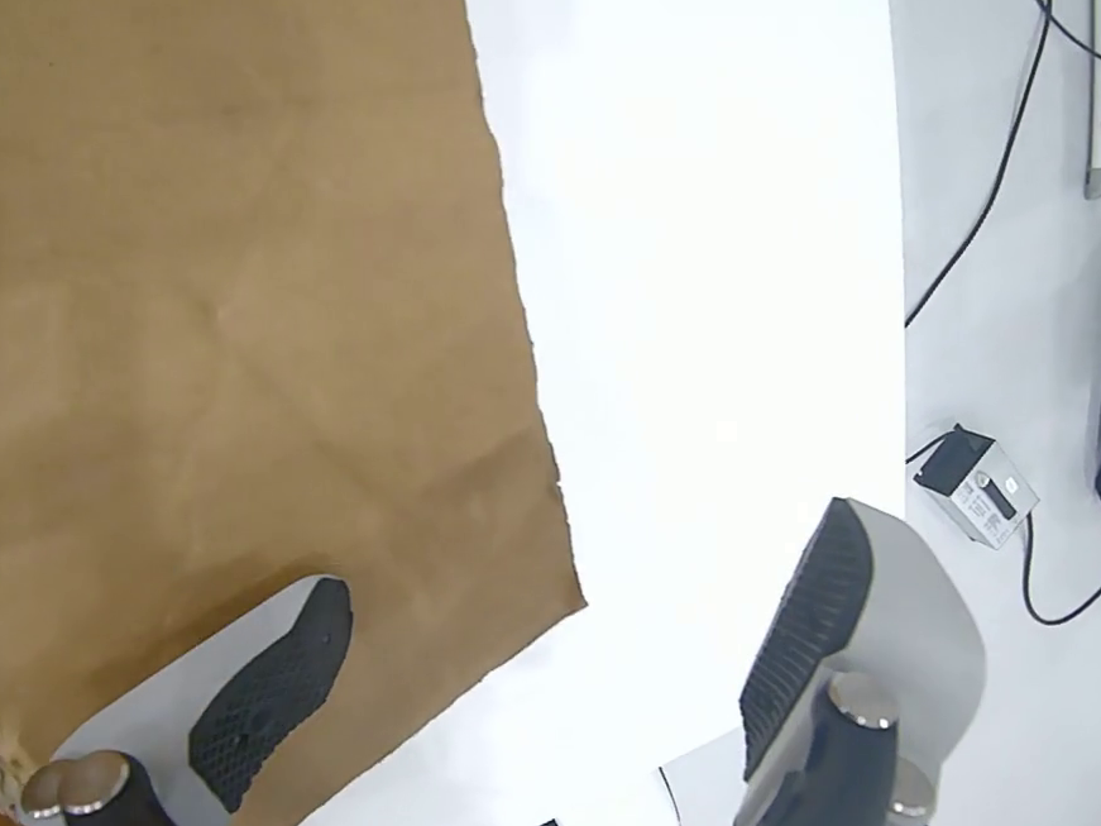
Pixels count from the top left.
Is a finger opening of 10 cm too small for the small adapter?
yes

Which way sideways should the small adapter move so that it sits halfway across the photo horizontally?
left

